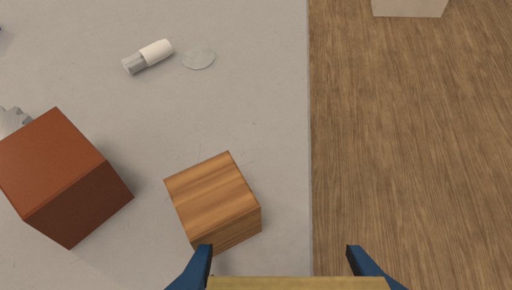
jaws-to-plug at x=147, y=56 translation (meters): 0.092 left; 0.078 up; 0.133 forward
TCP lateral offset to the cube at x=215, y=203 (meters): 0.031 left
closest to fingertips between point x=115, y=64 and the block at x=59, y=179: block at x=59, y=179
wrist-cam fingertip alignment to point x=49, y=232 (meters): 0.114 left; 0.003 up
point x=140, y=167 left/right from fingers (meters): 0.085 left
depth at the cube at x=215, y=203 (meters): 0.168
